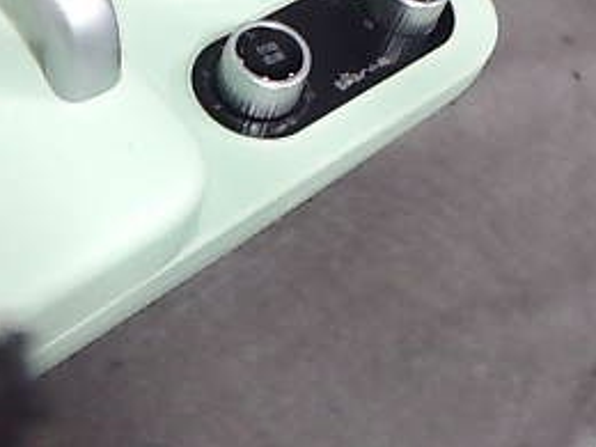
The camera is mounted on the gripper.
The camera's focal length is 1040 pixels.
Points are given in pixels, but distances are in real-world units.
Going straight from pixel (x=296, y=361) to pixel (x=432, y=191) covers 108 millimeters.
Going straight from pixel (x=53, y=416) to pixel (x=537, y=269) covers 214 millimeters.
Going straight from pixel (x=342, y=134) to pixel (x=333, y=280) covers 66 millimeters.
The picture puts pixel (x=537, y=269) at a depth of 462 millimeters.
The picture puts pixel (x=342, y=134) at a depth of 398 millimeters.
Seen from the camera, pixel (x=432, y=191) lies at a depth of 467 millimeters.
